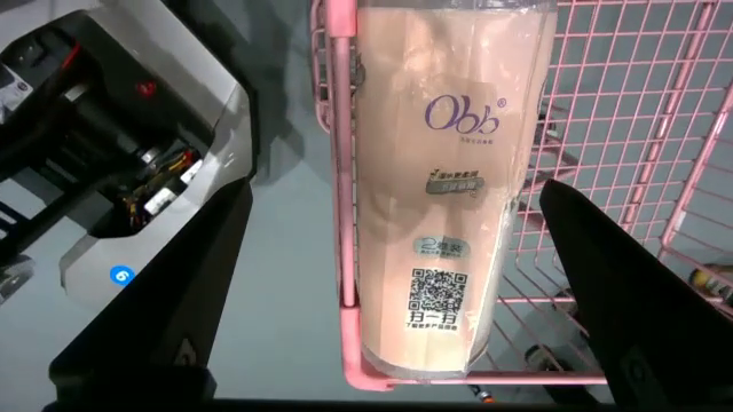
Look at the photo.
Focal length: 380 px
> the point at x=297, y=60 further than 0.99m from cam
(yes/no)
No.
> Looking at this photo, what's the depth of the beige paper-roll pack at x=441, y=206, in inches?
6.5in or so.
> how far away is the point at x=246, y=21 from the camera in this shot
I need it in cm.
Depth: 71.6cm.
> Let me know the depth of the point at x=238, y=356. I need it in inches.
Roughly 48.2in.
